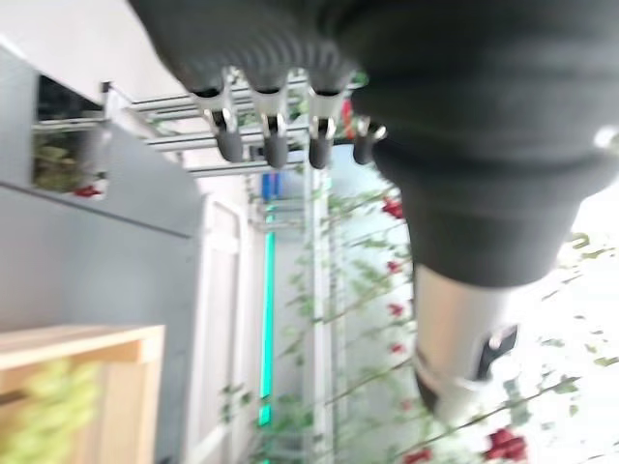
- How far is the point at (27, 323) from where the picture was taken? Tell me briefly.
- In this image, the depth of the point at (27, 323) is roughly 298 millimetres.
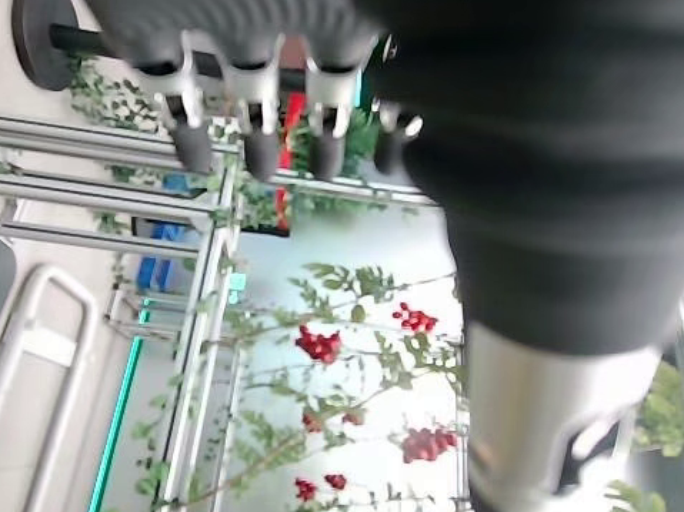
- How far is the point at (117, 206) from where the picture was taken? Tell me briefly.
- In this image, the depth of the point at (117, 206) is roughly 829 millimetres.
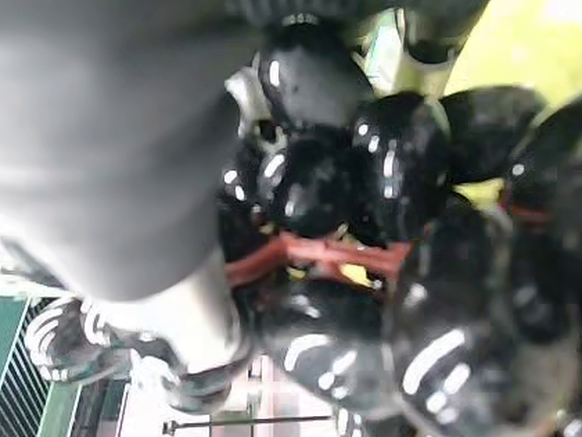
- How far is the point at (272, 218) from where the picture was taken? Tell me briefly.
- In this image, the depth of the point at (272, 218) is roughly 89 millimetres.
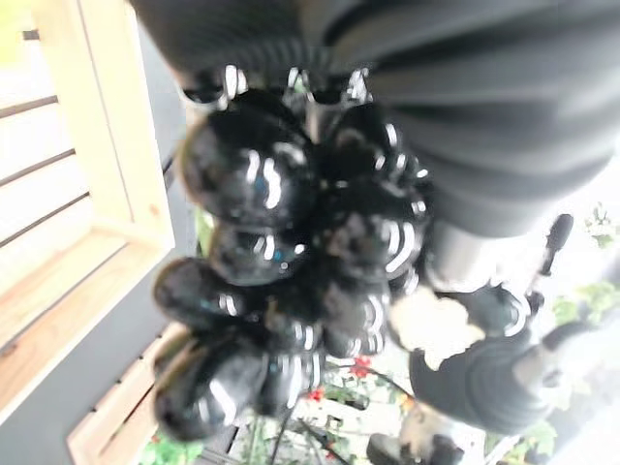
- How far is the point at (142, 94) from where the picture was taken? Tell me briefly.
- In this image, the depth of the point at (142, 94) is roughly 322 millimetres.
